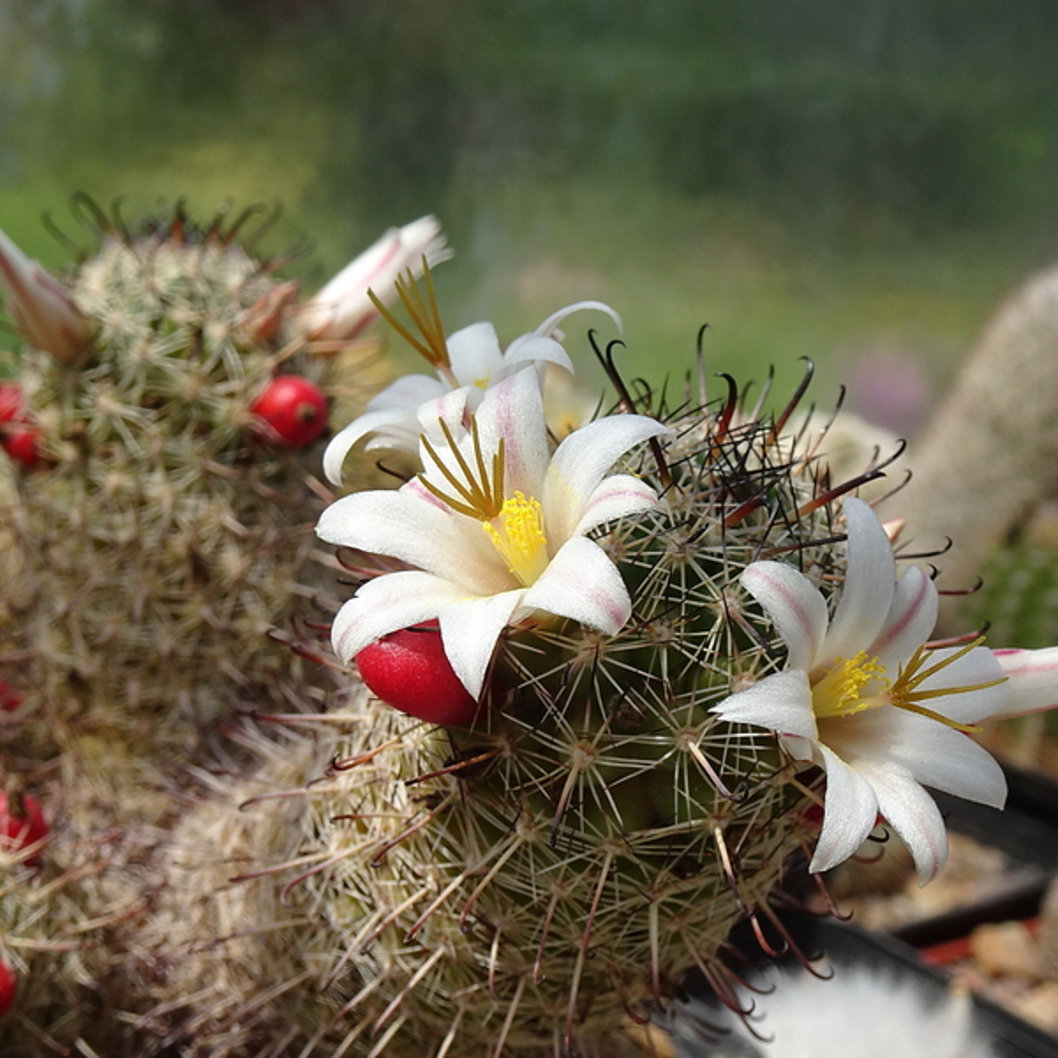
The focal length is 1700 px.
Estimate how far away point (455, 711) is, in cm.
10.8
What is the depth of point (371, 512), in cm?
10.6
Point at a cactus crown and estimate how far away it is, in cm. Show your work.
Position in the image: (584, 778)
Edge pixels: (394, 1053), (806, 381)
Size in pixels = √((806 - 394)² + (1053 - 381)²) = 788 px
True size ≈ 5.3 cm
Distance = focal length · true size / size in pixels = 1700 · 5.3 / 788 = 11.4 cm
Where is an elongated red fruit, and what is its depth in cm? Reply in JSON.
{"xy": [417, 676], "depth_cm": 10.6}
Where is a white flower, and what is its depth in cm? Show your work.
Position in the image: (873, 697)
Edge pixels: (845, 503), (937, 873)
Size in pixels = √((937 - 845)² + (873 - 503)²) = 381 px
True size ≈ 2.3 cm
Distance = focal length · true size / size in pixels = 1700 · 2.3 / 381 = 10.3 cm
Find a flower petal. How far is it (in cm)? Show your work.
Position in the image: (417, 536)
Edge pixels: (330, 506), (512, 575)
Size in pixels = √((512 - 330)² + (575 - 506)²) = 195 px
True size ≈ 1.2 cm
Distance = focal length · true size / size in pixels = 1700 · 1.2 / 195 = 10.5 cm
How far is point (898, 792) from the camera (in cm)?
10.0
